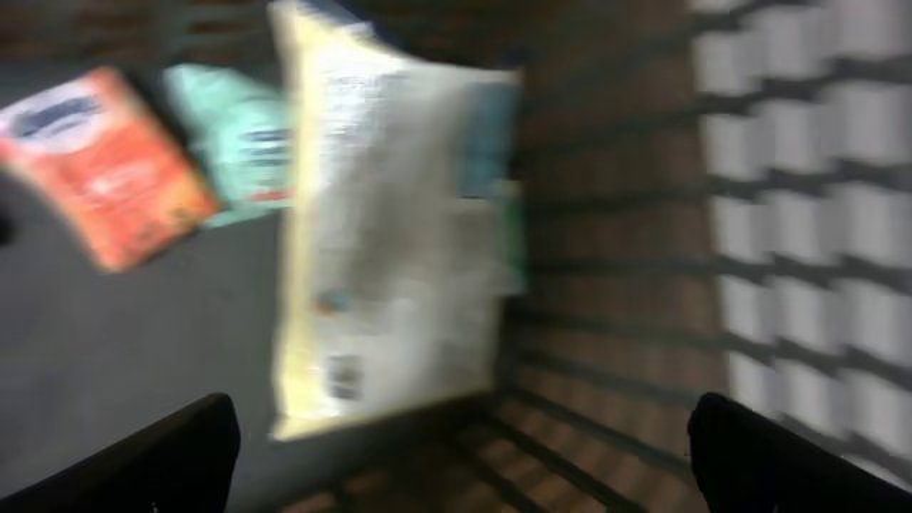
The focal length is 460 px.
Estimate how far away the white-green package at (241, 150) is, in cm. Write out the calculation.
Actual span ≈ 7.2 cm
Edges: (217, 68), (261, 214)
Apparent span = √((261 − 217)² + (214 − 68)²) = 152 px
Distance from the camera = focal length × actual span / apparent span = 460 × 7.2 / 152 = 21.8 cm
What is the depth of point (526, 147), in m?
0.290
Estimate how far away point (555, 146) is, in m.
0.272
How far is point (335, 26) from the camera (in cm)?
21.8
